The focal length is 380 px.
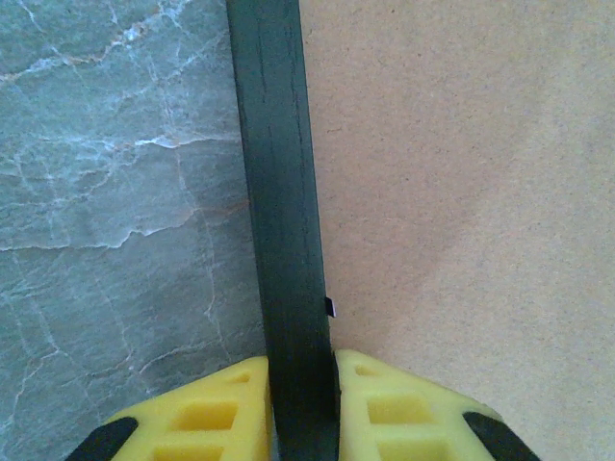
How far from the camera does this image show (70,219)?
90mm

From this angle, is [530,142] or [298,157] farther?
[530,142]

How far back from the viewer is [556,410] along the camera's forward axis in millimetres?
116

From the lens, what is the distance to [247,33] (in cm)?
7.7

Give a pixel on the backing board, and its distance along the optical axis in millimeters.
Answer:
(462, 192), 103 millimeters

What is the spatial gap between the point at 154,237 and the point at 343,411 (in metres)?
0.060

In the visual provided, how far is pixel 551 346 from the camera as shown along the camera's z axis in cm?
11.3

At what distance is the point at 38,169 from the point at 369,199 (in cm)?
8.0

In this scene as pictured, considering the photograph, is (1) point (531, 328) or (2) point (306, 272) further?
(1) point (531, 328)

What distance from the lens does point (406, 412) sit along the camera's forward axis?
71 mm

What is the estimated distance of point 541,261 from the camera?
0.109m

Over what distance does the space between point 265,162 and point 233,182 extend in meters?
0.018

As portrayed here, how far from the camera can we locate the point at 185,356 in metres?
0.098

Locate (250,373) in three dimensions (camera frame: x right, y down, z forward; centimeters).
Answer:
(-1.2, 3.0, 7.9)

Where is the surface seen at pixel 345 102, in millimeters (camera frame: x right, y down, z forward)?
(10, -32, 95)

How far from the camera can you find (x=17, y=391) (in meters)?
0.092

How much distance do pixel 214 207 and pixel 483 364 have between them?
0.089 metres
